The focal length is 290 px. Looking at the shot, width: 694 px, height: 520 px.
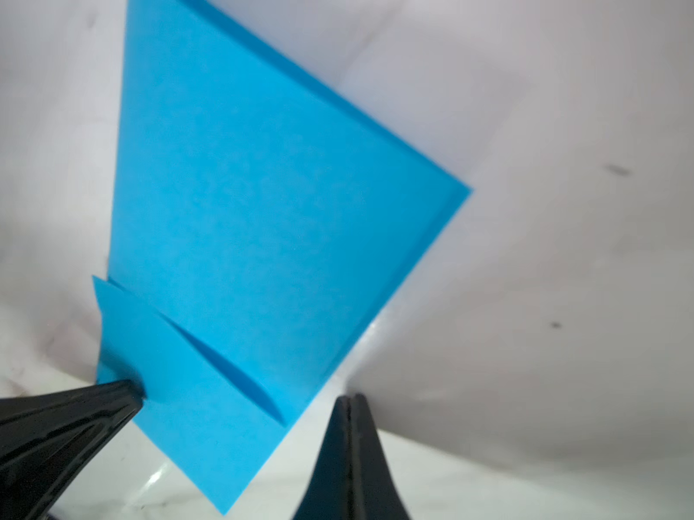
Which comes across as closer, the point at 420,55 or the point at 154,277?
the point at 420,55

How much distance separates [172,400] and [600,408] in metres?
0.164

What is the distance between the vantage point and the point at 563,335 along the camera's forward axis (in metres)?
0.067

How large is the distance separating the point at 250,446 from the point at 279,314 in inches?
2.83

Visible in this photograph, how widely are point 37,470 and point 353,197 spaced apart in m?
0.190

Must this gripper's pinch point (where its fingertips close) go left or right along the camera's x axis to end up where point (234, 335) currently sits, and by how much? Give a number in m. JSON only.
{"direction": "left", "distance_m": 0.041}

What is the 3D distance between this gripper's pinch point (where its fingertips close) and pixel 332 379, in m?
0.010

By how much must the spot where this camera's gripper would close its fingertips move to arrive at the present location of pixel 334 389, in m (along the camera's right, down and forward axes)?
(-0.004, -0.005, 0.004)

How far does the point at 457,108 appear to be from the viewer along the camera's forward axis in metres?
0.058

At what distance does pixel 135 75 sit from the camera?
0.276 feet

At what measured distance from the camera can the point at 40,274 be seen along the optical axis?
0.154m

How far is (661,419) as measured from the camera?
0.065 meters

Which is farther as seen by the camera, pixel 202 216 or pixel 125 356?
pixel 125 356

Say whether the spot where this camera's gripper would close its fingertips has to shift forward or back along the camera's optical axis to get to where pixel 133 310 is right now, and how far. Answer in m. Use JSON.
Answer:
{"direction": "forward", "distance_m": 0.033}

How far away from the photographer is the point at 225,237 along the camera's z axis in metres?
0.092

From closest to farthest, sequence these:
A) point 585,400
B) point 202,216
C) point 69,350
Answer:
point 585,400 < point 202,216 < point 69,350

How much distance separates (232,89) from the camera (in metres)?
0.073

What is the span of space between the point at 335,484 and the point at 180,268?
8.3cm

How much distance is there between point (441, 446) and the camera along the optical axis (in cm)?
9.2

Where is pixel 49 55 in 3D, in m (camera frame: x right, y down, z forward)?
(-0.102, -0.066, 0.097)

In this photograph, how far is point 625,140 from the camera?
5.1 centimetres

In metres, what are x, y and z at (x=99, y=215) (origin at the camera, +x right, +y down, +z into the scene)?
(-0.098, -0.017, 0.115)

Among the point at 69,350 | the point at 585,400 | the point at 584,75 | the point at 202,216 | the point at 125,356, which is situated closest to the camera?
the point at 584,75

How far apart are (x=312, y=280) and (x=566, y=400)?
7.0 centimetres

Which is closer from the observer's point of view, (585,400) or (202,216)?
(585,400)

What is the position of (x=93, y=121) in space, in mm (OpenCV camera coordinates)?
(-87, -45, 98)

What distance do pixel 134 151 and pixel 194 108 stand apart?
32mm
